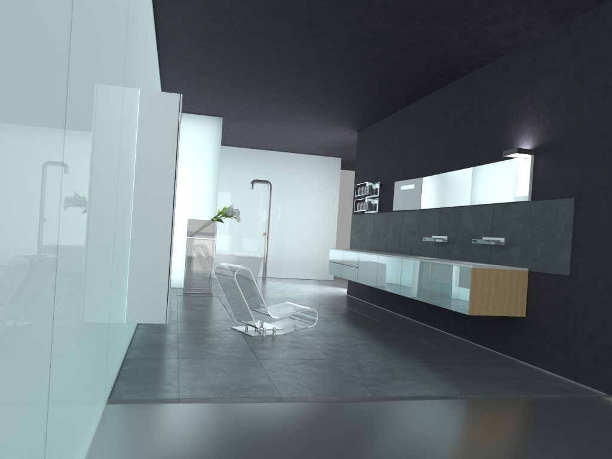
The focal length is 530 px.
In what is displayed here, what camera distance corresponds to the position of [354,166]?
1805 centimetres

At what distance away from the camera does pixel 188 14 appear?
20.3ft

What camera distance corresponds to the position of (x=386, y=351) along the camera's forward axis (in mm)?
6209

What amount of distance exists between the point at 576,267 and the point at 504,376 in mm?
1333

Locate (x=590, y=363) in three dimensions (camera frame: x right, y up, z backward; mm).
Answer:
(2756, -1181, -5129)

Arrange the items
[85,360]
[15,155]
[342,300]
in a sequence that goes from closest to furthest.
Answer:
[15,155] < [85,360] < [342,300]

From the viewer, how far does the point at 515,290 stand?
605cm

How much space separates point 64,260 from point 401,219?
799 centimetres

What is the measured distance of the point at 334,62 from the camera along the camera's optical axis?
7.54m

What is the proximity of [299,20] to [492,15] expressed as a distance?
2.13m

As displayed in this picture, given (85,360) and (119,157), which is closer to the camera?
(85,360)

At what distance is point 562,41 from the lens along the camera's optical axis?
5787 millimetres

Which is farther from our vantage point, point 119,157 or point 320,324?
point 320,324

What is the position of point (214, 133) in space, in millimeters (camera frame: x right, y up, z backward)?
(-1998, 2341, -11542)

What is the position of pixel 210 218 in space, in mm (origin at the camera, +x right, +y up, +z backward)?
(-2093, 493, -11560)

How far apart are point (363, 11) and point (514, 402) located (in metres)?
4.26

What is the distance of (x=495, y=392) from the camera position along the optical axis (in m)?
4.73

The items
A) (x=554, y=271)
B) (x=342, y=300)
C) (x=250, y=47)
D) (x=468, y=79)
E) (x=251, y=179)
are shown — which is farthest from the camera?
(x=251, y=179)

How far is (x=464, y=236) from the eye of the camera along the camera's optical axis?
24.5 ft

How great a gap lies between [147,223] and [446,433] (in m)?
3.20

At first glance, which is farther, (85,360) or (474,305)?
(474,305)

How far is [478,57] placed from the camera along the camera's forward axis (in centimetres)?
696

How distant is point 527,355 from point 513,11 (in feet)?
12.4
